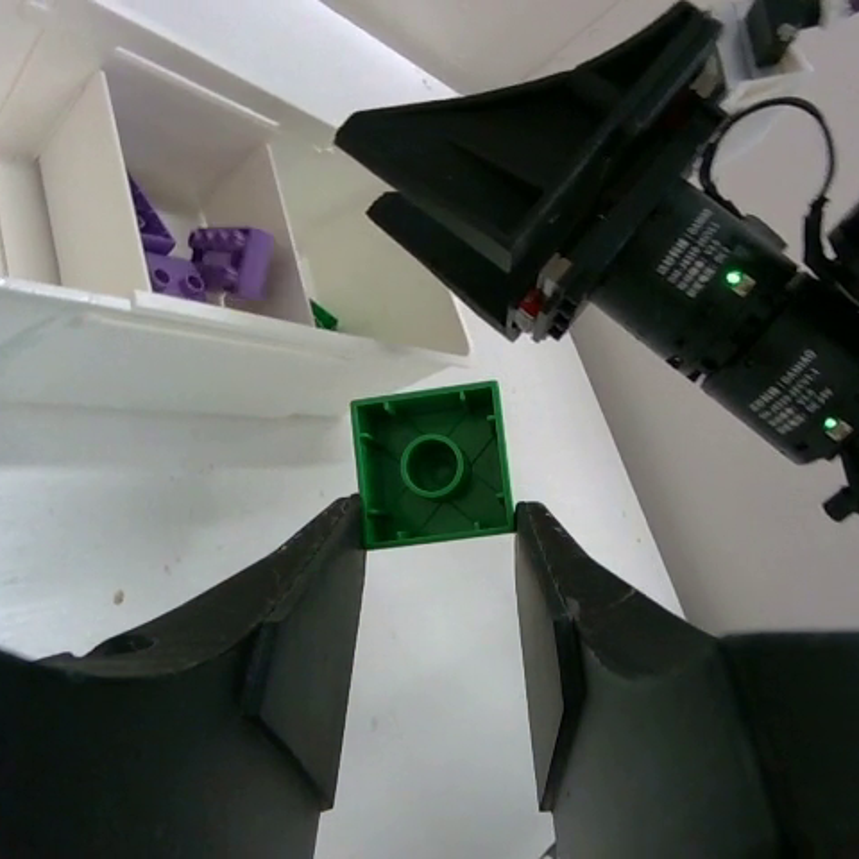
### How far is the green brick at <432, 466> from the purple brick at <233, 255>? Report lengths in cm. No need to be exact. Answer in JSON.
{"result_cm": 23}

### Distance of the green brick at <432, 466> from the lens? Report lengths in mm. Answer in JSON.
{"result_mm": 153}

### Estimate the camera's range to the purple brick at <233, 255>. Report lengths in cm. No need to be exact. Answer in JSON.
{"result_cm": 33}

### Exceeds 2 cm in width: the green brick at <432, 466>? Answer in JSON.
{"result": true}

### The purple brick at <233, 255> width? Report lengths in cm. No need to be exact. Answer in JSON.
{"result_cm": 4}

